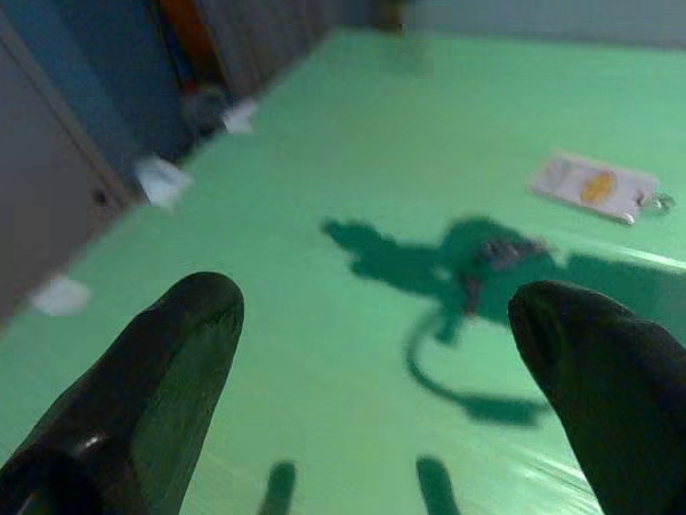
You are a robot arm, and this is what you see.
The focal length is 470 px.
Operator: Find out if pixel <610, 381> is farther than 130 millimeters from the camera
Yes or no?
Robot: No
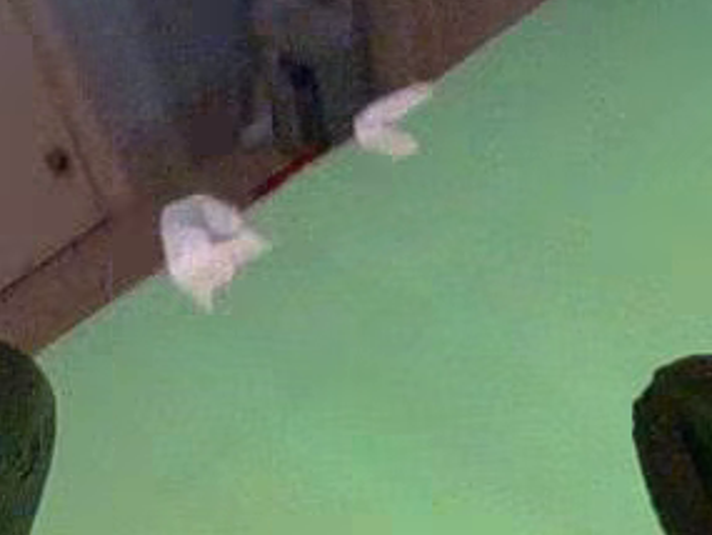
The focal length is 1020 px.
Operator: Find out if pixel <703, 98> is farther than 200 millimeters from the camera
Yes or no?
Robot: Yes
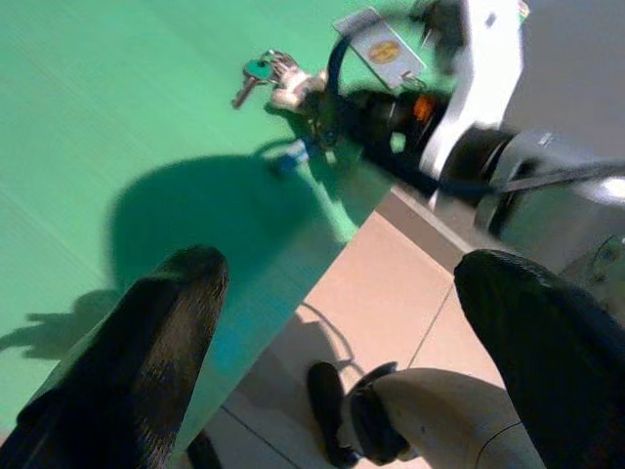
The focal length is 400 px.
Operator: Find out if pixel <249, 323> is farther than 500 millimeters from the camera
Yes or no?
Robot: No
